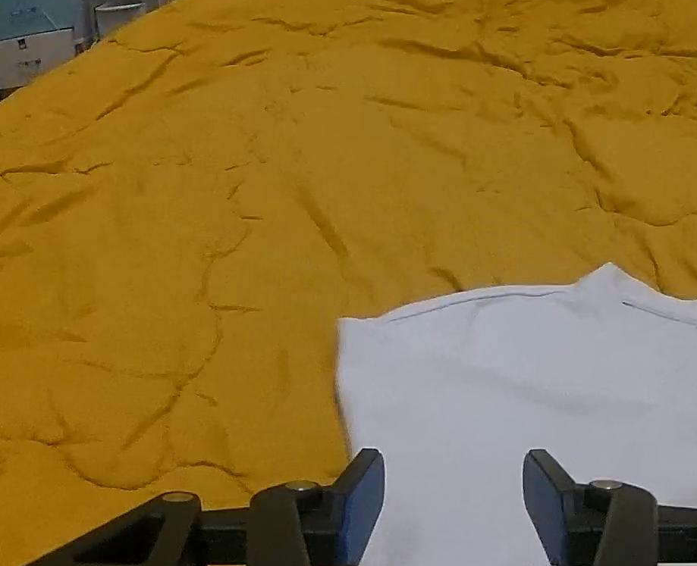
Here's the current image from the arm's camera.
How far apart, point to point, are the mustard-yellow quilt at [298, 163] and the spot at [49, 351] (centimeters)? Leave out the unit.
30.1

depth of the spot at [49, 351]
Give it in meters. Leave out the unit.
0.346

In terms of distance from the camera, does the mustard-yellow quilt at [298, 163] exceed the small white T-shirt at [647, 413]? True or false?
True.

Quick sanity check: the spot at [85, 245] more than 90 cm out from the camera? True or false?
False.

